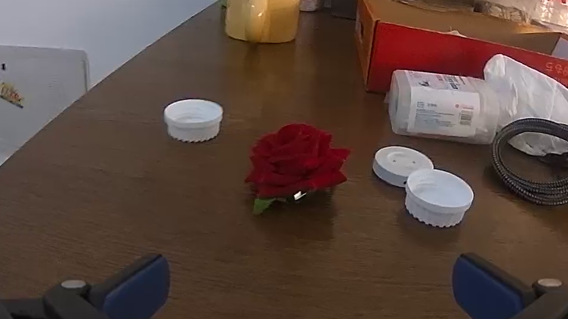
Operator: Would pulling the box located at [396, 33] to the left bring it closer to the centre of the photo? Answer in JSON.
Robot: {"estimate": "yes"}
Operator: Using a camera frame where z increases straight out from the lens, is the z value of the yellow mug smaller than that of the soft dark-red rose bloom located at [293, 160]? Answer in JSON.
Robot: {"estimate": "no"}
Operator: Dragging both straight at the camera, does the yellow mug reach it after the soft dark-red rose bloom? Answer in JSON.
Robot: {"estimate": "yes"}
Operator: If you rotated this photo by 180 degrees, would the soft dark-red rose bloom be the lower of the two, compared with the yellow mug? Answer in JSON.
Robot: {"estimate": "no"}
